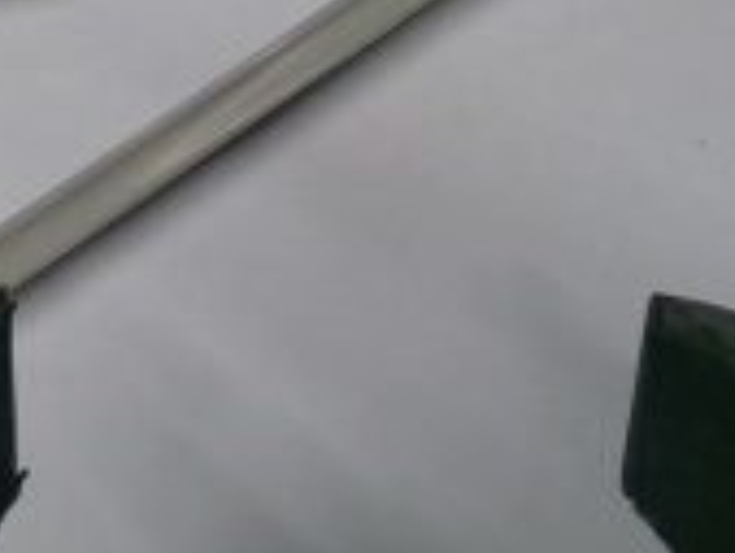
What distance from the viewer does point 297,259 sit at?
15.9cm

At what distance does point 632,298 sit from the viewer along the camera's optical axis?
15.6 centimetres

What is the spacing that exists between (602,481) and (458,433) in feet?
0.069

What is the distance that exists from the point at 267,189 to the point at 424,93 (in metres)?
0.035

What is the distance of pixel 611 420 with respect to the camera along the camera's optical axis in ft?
0.478

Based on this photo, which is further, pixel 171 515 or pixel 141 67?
pixel 141 67

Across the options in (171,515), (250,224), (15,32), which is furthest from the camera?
(15,32)

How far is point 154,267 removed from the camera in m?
0.158

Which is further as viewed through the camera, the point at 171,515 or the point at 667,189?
the point at 667,189

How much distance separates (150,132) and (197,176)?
0.012 meters

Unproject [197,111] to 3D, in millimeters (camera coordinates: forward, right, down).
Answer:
(172, -31, -30)

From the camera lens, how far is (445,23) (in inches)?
7.30

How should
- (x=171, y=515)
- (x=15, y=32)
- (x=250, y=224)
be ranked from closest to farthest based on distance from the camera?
(x=171, y=515) → (x=250, y=224) → (x=15, y=32)

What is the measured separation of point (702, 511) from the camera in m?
0.090

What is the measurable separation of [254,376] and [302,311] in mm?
14

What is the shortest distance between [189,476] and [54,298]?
40mm

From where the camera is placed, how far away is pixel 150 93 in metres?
0.177

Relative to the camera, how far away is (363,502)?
0.139 meters

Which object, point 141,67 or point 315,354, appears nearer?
point 315,354

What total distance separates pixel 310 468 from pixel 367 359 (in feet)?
0.065

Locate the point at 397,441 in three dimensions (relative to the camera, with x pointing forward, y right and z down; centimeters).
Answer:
(14.3, 0.4, 2.5)

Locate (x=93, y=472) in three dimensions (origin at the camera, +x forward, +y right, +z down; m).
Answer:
(0.140, -0.042, 0.030)

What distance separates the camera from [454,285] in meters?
0.157
